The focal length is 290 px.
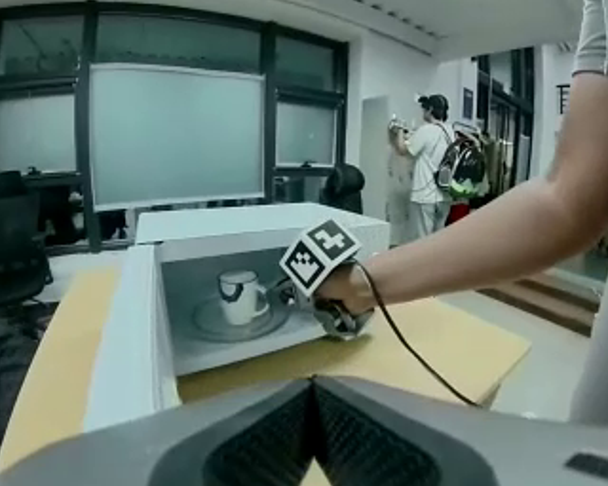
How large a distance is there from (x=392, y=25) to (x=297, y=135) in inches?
70.61

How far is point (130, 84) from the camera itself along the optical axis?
7.126 ft

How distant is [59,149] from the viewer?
6.567 feet

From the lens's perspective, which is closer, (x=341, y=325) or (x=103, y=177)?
(x=341, y=325)

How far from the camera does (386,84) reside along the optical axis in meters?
3.090

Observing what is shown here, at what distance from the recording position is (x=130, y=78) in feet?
7.083

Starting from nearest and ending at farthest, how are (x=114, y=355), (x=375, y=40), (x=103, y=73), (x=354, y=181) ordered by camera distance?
(x=114, y=355) → (x=354, y=181) → (x=103, y=73) → (x=375, y=40)

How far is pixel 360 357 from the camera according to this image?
54.8 centimetres

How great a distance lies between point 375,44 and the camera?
2.884 meters

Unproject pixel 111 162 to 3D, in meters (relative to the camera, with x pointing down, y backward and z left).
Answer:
(-0.720, -2.269, 1.743)

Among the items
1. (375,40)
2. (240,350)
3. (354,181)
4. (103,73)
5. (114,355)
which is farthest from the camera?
(375,40)

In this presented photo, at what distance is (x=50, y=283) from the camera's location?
1.718 meters

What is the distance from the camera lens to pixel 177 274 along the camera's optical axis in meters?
0.650

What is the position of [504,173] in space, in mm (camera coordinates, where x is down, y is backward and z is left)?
(-1425, -5063, -4122)

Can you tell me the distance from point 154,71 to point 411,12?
9.313 feet

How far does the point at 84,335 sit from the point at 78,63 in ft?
8.545

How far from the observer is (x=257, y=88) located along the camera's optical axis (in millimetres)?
2784

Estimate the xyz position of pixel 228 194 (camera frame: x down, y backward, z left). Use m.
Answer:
(-0.508, -2.936, 0.789)

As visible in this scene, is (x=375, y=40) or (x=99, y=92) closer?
(x=99, y=92)

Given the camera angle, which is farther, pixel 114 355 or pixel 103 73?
pixel 103 73

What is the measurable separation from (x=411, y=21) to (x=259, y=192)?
2.816 m

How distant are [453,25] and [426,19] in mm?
380

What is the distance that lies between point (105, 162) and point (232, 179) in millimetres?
1237
